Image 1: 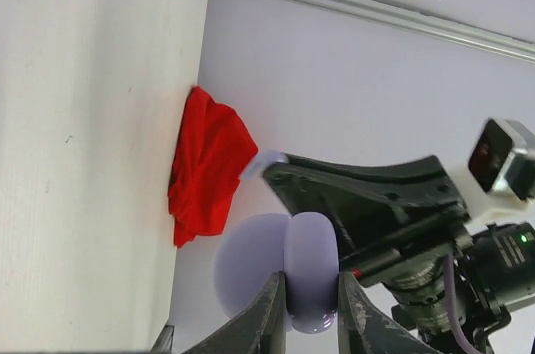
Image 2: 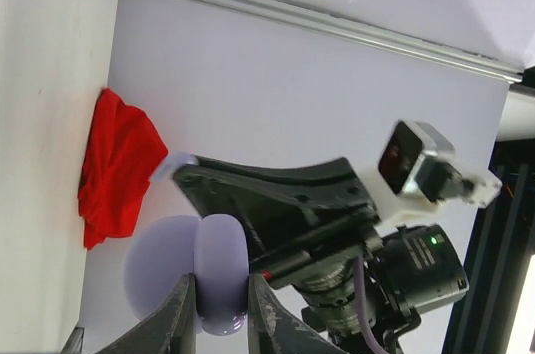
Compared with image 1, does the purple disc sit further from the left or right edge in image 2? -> right
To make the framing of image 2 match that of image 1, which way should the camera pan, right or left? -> left
